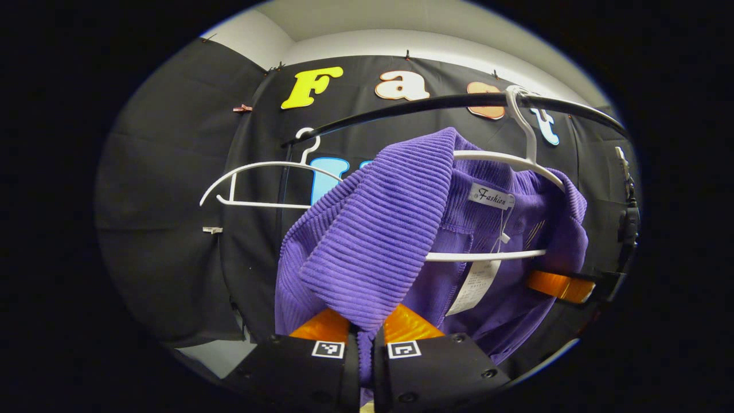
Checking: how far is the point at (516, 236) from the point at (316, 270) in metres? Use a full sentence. The straight-line distance between the point at (516, 236) and the point at (316, 270) is 0.17 metres.
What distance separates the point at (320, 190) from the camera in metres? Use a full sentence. The point at (320, 190) has a depth from the camera of 0.68 metres.
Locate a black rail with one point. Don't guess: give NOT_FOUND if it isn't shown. (436, 103)
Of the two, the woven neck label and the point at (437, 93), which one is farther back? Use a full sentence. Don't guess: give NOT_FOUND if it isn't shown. Of the woven neck label and the point at (437, 93), the more distant from the viewpoint is the point at (437, 93).
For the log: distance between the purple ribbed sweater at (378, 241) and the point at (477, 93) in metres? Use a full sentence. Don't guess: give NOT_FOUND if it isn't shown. From the purple ribbed sweater at (378, 241) to the point at (477, 93) it is 0.18 metres.
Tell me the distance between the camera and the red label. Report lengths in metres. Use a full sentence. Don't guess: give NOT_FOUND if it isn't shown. NOT_FOUND
